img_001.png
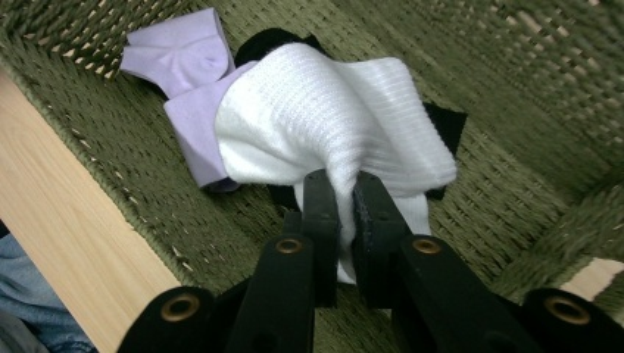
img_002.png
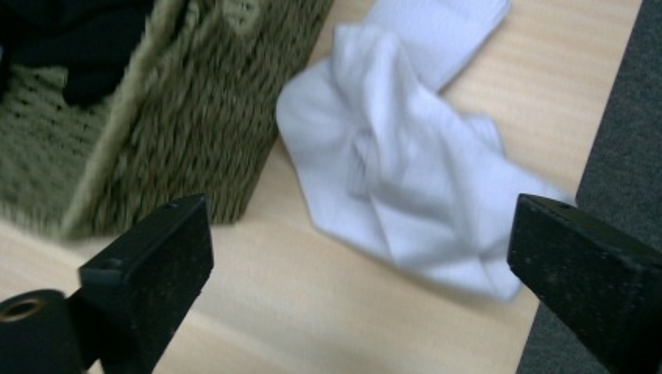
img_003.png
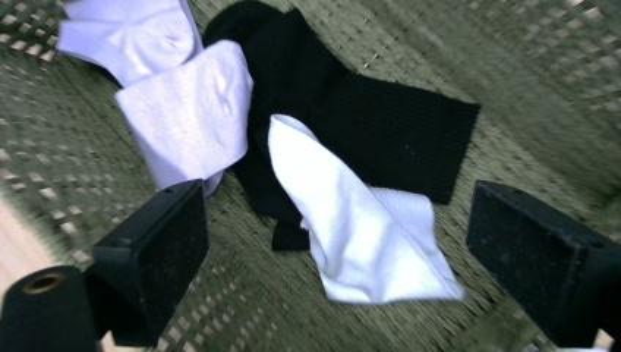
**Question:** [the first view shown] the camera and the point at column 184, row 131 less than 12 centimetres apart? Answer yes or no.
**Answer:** no

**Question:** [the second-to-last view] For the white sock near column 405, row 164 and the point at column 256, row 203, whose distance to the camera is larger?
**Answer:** the point at column 256, row 203

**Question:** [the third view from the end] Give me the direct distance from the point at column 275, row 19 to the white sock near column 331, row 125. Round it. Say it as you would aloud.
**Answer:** twenty-four centimetres

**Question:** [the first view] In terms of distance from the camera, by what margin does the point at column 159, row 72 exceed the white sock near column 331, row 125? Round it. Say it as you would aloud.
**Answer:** eighteen centimetres

